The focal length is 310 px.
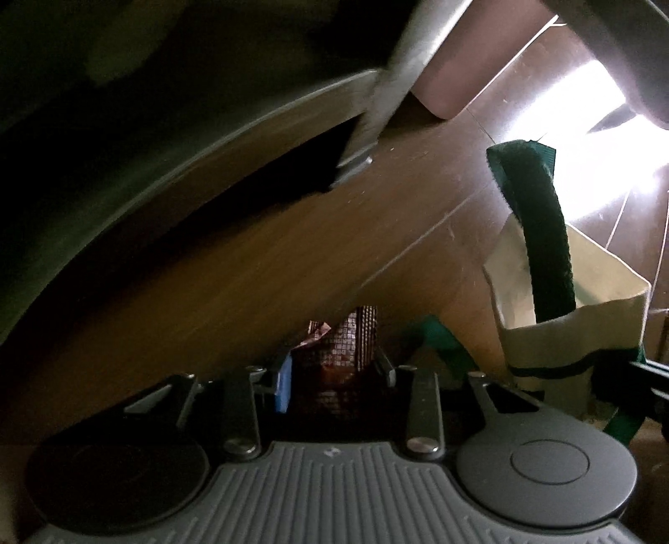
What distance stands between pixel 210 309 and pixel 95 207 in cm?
11.6

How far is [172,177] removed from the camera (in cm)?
8.1

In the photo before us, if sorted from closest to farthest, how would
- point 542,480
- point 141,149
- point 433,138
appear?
point 542,480, point 141,149, point 433,138

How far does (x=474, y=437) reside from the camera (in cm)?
6.0

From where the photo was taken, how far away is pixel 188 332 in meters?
0.177

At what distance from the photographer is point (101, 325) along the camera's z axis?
165 mm

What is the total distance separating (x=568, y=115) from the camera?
27.9 cm

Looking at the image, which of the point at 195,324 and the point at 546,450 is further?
the point at 195,324

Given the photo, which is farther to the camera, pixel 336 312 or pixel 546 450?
pixel 336 312

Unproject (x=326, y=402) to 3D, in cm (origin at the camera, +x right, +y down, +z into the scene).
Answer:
(-0.2, 5.1, 12.2)

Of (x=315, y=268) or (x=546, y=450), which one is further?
(x=315, y=268)

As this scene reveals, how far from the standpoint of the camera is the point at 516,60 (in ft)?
0.893

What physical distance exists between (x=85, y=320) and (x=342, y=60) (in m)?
0.214

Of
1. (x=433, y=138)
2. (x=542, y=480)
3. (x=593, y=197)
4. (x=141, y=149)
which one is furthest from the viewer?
(x=593, y=197)

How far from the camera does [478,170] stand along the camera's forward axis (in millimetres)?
230

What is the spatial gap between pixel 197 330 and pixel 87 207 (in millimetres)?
119

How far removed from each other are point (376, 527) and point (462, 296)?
19.8cm

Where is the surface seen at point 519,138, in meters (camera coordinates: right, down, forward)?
(0.186, -0.139, 0.247)

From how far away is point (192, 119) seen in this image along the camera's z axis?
8.2 cm

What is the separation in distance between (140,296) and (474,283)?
233 mm

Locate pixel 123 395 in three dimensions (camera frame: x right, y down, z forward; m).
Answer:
(-0.138, 0.077, 0.163)

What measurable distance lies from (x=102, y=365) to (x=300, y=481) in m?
0.186

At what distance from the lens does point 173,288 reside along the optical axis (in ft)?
0.585
